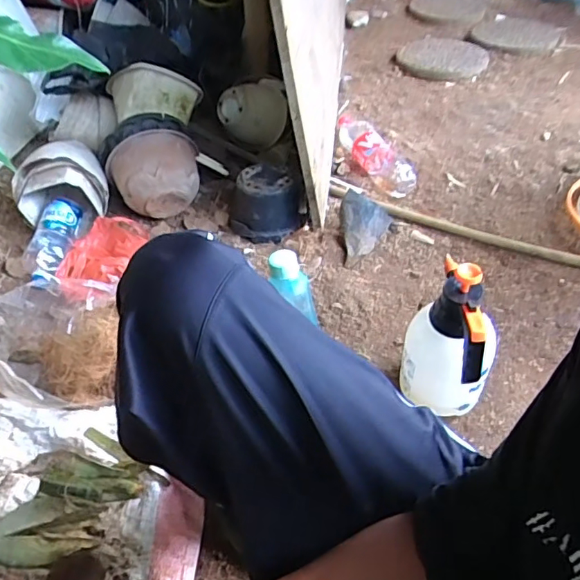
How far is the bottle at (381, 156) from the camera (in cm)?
139.1
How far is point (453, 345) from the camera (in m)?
0.73
